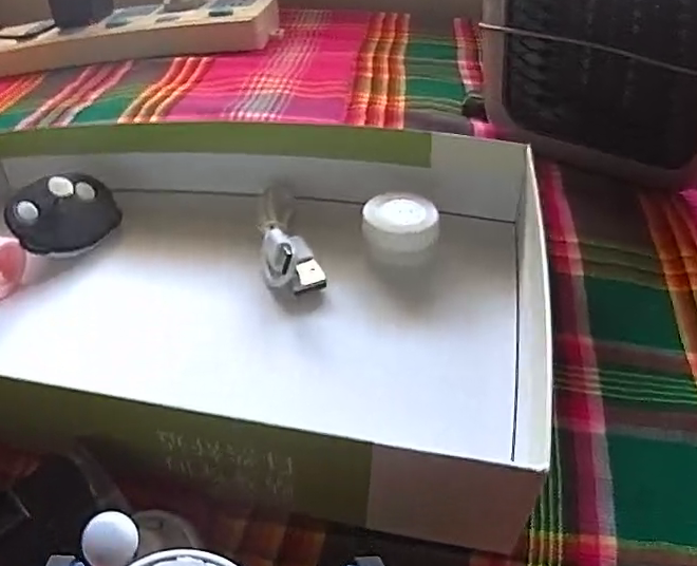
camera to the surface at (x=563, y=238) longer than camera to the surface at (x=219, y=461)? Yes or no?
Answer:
Yes.
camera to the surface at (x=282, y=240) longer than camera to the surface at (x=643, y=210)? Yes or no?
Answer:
No.
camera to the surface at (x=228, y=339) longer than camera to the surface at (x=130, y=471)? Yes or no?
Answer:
Yes.
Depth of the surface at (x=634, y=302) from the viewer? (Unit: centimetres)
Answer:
22.6 centimetres.
